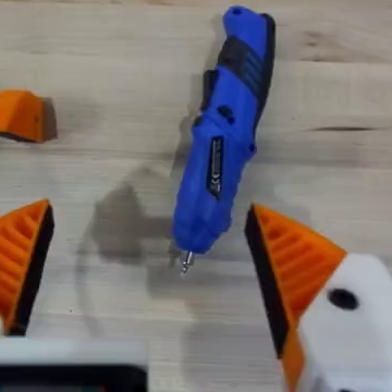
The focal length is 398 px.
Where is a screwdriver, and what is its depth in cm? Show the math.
Position in the image: (224, 139)
Edges: (191, 134), (255, 148)
Span in pixels = sqrt((255 - 191)**2 + (148 - 134)**2) = 66 px
Actual span ~ 5.4 cm
Distance from the camera = focal length * actual span / span in pixels = 398 * 5.4 / 66 = 32.6 cm
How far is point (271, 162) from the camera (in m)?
0.35
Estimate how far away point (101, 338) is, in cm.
36.6
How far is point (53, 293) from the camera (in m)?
0.37
